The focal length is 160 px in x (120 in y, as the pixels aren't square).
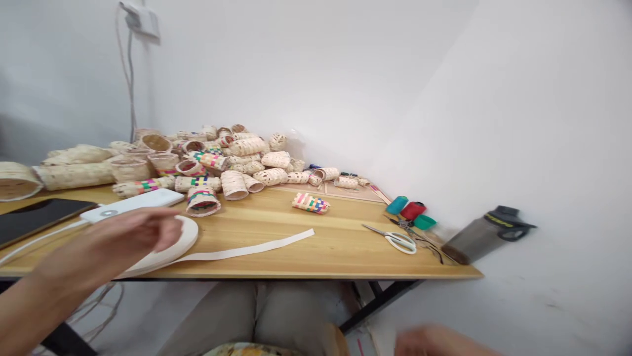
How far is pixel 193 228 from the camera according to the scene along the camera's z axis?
12.65 inches

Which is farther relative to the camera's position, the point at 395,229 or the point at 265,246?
the point at 395,229

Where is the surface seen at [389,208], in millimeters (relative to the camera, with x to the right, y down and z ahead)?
(326, 171, 671)

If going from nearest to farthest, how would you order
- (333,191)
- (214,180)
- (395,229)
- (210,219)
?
(210,219) < (214,180) < (395,229) < (333,191)

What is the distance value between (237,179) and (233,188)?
0.144 ft

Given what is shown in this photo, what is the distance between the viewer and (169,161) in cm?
43.5

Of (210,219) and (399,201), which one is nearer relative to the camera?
(210,219)

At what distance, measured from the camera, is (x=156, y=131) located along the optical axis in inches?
26.28

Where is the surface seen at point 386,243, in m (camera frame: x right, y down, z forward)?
(0.212, 0.250, 0.457)

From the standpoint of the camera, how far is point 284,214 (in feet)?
1.57

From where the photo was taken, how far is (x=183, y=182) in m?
0.43

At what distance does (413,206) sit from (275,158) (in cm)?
61.6

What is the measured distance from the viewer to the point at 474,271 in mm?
445

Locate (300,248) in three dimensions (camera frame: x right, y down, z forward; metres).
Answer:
(-0.033, 0.213, 0.360)

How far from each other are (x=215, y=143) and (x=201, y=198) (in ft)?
1.04

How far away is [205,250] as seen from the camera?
300 millimetres

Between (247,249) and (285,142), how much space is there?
0.67m

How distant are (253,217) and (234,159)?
1.018ft

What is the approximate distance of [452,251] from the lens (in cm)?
47.7

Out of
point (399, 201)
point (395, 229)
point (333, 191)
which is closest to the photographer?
point (395, 229)

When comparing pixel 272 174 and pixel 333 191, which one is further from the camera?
pixel 333 191

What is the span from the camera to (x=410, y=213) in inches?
25.31

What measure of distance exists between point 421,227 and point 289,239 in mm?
512
